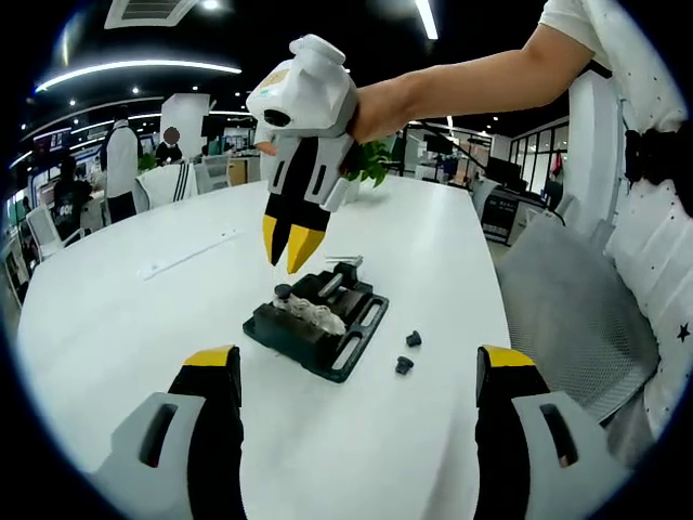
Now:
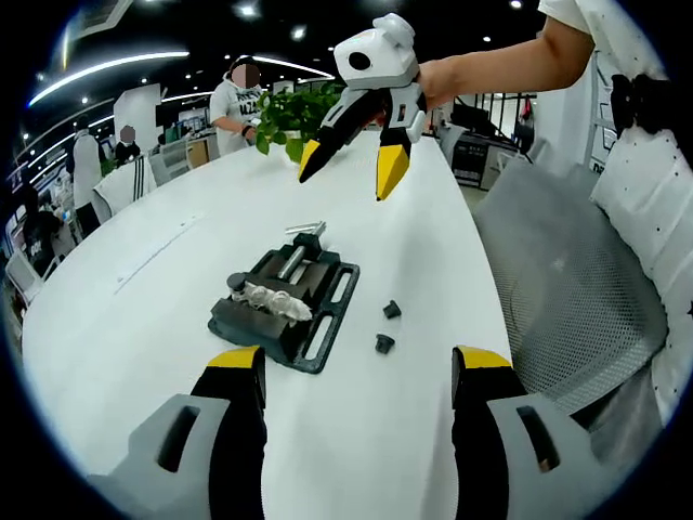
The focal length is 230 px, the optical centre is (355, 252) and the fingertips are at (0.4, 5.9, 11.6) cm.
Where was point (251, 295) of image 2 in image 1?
[294, 305]
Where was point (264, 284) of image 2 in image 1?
[306, 298]
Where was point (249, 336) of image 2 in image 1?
[284, 340]
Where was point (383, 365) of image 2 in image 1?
[402, 384]
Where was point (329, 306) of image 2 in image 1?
[359, 328]
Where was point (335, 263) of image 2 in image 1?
[367, 294]
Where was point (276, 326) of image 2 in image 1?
[314, 334]
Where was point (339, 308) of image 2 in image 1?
[367, 331]
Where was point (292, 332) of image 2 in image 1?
[325, 342]
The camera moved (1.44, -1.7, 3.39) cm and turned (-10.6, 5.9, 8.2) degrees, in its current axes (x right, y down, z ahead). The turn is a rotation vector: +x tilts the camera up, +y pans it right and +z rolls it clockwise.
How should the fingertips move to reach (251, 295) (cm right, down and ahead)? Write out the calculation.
In image 1: (294, 305)
Lens distortion: too large to triangulate
Depth by eye ≈ 19.1 cm
Right of the camera ≈ -9.4 cm
Down from the camera ≈ 3.9 cm
From the fingertips = (right, down, depth) − fingertips = (-9.4, 3.9, 19.1) − (0.4, 5.9, 11.6) = (-9.8, -2.0, 7.5) cm
Would closing now pinch that exact spot? no
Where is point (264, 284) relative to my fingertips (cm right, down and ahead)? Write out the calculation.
In image 1: (306, 298)
Lens distortion: too large to triangulate
Depth by eye ≈ 21.5 cm
Right of the camera ≈ -9.1 cm
Down from the camera ≈ 3.2 cm
From the fingertips = (right, down, depth) − fingertips = (-9.1, 3.2, 21.5) − (0.4, 5.9, 11.6) = (-9.5, -2.7, 9.9) cm
Would closing now pinch that exact spot? no
